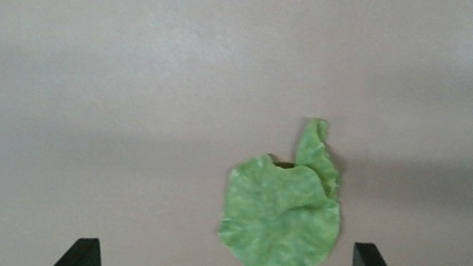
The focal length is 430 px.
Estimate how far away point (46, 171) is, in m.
0.42
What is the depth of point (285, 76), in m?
0.37
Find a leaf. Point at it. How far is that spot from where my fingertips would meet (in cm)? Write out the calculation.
Where the fingertips would meet: pixel (227, 263), depth ≈ 16.4 cm
Leaf: pixel (284, 213), depth ≈ 37.8 cm
Ahead = object depth - fingertip depth = 37.8 - 16.4 = 21.4 cm
Right of the fingertips ≈ 3.7 cm
Down from the fingertips ≈ 3.7 cm
Total distance = sqrt(ahead^2 + right^2 + down^2) = sqrt(21.4^2 + 3.7^2 + 3.7^2) = 22.0 cm
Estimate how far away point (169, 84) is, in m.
0.39
